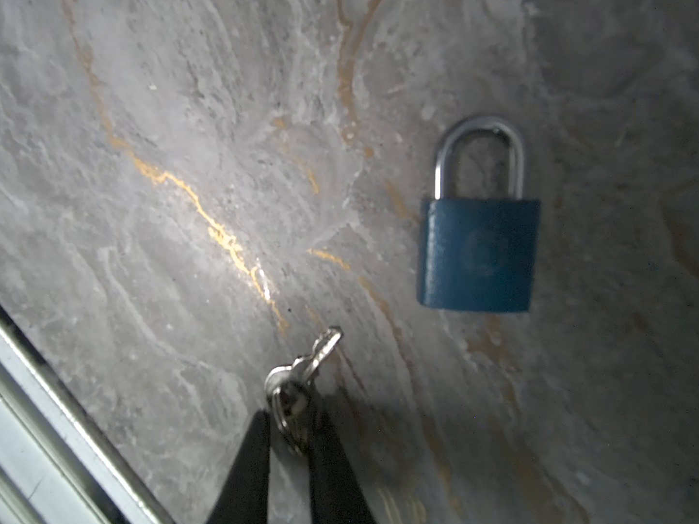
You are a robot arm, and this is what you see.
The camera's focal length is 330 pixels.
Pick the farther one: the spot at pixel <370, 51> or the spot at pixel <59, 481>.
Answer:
The spot at pixel <59, 481>.
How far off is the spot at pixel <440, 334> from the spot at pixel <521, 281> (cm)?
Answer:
2.4 cm.
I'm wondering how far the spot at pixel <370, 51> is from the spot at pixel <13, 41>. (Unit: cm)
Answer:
10.7 cm.
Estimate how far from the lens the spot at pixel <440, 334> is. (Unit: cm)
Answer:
9.5 cm.
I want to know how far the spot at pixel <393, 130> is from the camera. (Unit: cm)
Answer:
8.5 cm.
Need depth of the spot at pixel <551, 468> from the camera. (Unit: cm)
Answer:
10.1 cm.
